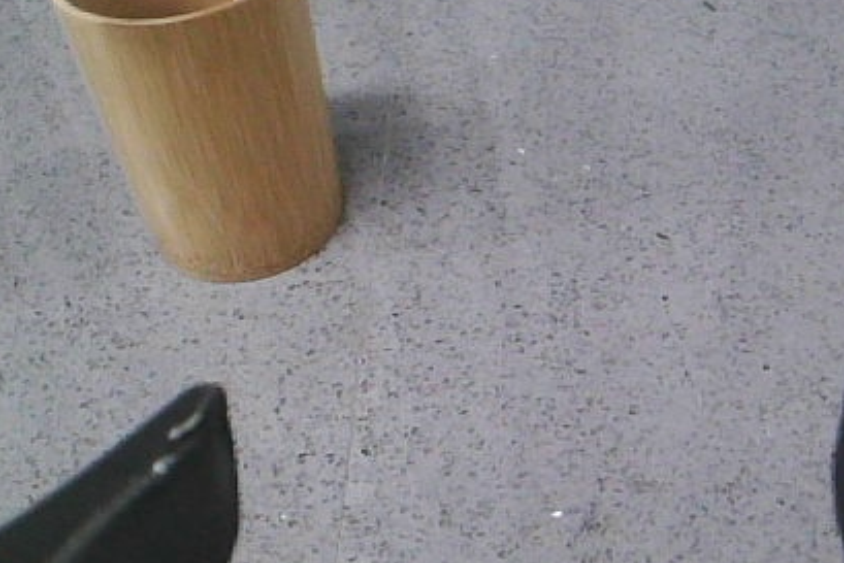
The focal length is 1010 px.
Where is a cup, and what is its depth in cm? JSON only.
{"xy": [203, 77], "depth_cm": 33.6}
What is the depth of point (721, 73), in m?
0.51
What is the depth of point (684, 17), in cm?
54.6
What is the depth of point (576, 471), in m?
0.35
